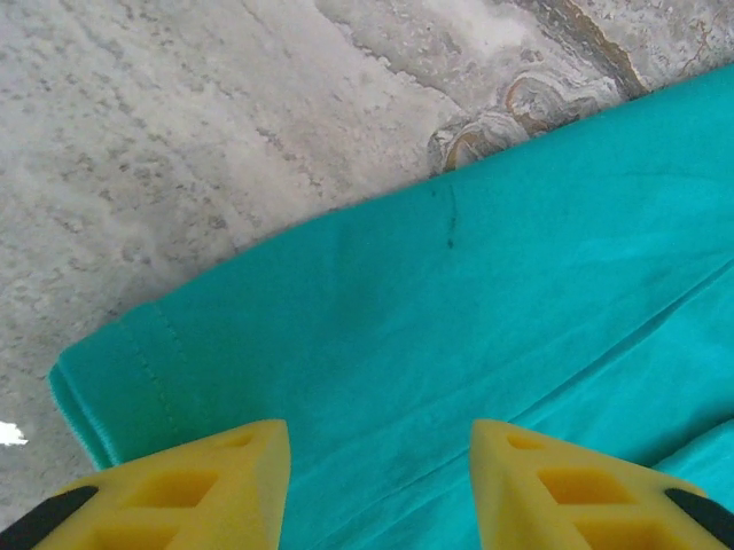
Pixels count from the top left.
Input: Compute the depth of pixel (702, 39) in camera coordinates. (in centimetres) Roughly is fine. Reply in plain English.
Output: Pixel (702, 39) sits 15 cm from the camera.
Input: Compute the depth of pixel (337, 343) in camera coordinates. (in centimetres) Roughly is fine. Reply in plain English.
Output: Pixel (337, 343) sits 10 cm from the camera.
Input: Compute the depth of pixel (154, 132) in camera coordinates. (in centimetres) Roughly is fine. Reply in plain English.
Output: Pixel (154, 132) sits 9 cm from the camera.
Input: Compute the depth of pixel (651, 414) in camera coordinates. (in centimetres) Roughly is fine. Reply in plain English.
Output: Pixel (651, 414) sits 16 cm from the camera.
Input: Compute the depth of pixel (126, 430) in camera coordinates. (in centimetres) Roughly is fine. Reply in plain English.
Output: Pixel (126, 430) sits 9 cm from the camera.
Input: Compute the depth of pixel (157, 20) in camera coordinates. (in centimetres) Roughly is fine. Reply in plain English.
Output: Pixel (157, 20) sits 9 cm from the camera.
